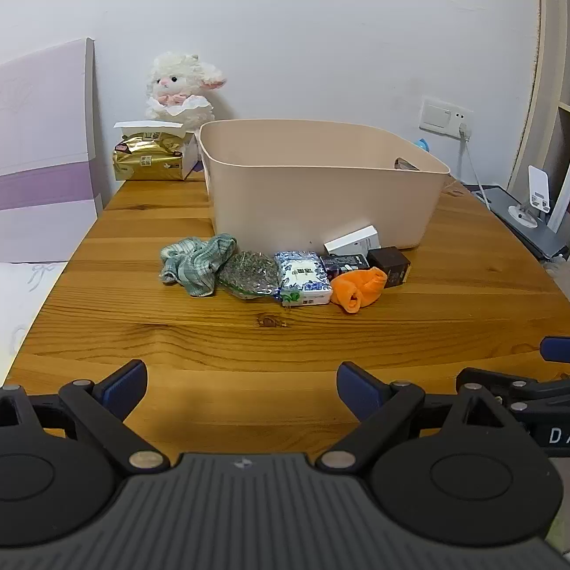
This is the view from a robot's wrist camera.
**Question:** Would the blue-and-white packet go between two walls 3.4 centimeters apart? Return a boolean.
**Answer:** false

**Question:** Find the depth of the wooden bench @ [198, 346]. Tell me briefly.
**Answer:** I'd estimate 28 centimeters.

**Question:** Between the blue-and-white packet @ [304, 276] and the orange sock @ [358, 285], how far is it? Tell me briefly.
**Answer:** My estimate is 6 centimeters.

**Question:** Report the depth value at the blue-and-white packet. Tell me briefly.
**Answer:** 32 centimeters.

